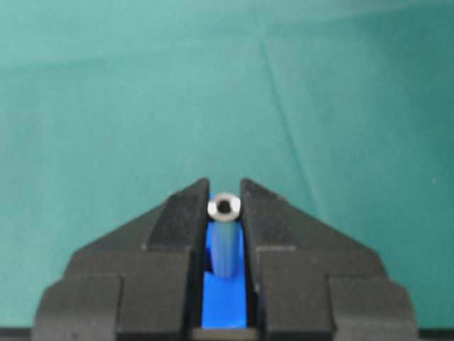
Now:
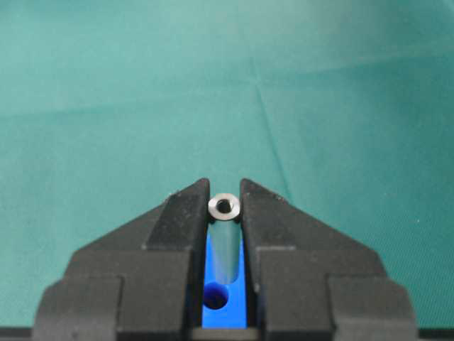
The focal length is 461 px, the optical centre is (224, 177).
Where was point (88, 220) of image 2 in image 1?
[79, 181]
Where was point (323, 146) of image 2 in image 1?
[332, 102]
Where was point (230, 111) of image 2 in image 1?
[232, 63]
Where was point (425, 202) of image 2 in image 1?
[440, 162]
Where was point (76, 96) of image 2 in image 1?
[64, 46]
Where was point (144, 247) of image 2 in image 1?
on the gripper
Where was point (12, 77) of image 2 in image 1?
out of view
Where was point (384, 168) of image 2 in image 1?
[396, 126]
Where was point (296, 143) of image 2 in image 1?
[302, 99]
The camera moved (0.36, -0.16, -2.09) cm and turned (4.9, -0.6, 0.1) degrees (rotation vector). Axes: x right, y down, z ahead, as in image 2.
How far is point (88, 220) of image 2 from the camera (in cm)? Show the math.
In image 1: (79, 181)
Lens distortion: small
Corrected for the turn = (79, 181) rotated by (-4.9, 0.6, -0.1) degrees = (84, 221)
Parallax in x = 84 - 88 = -4 px, too small to triangulate
Estimated depth ~ 29.4 cm
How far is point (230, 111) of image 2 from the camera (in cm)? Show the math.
In image 1: (232, 63)
Lens distortion: small
Corrected for the turn = (232, 63) rotated by (-4.9, 0.6, -0.1) degrees = (236, 104)
Parallax in y = 104 - 111 = -7 px, too small to triangulate
Estimated depth ~ 34.6 cm
